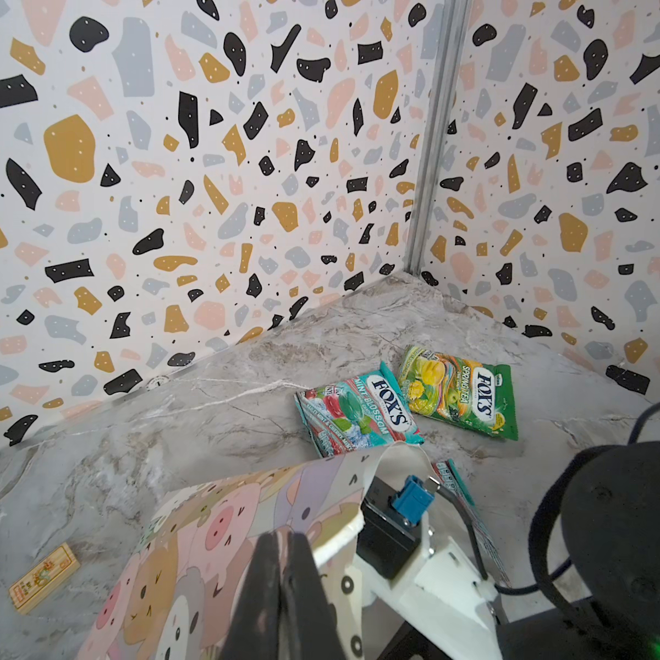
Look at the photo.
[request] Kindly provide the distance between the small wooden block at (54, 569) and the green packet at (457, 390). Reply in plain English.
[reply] The distance of the small wooden block at (54, 569) from the green packet at (457, 390) is about 532 mm.
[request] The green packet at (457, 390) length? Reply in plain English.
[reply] The true length of the green packet at (457, 390), not its pixel size, is 163 mm.
